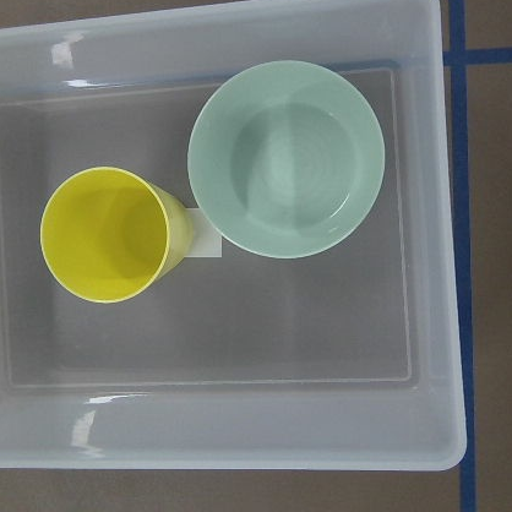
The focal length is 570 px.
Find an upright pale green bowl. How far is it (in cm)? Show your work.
Position in the image: (287, 158)
Endpoints: (262, 255), (310, 64)
Apparent span = √((310 - 262)² + (255 - 64)²) = 197 px
True span ≈ 12.0 cm
Distance = focal length · true span / apparent span = 570 · 12.0 / 197 = 34.7 cm
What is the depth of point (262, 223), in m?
0.387
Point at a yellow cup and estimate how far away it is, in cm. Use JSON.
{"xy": [107, 235], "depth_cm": 38.1}
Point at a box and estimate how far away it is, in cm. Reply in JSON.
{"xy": [439, 230], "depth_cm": 29.5}
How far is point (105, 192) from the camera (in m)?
0.362
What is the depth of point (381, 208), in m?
0.381
